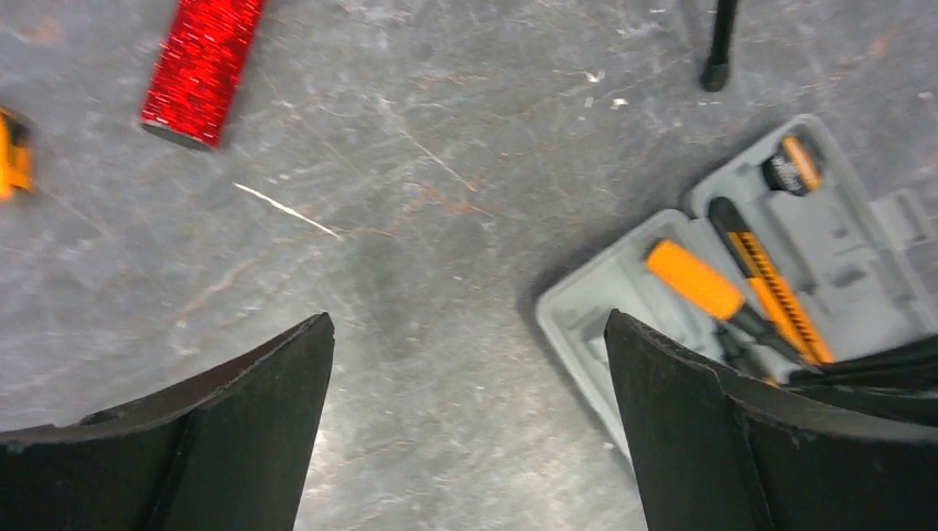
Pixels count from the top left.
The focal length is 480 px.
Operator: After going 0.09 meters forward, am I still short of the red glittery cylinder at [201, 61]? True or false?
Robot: true
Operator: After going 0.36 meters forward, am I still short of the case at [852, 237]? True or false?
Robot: false
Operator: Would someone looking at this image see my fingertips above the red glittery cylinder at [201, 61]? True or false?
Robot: false
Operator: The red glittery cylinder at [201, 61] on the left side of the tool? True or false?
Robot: true
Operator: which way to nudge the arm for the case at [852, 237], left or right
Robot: right
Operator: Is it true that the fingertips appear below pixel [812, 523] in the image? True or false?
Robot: false
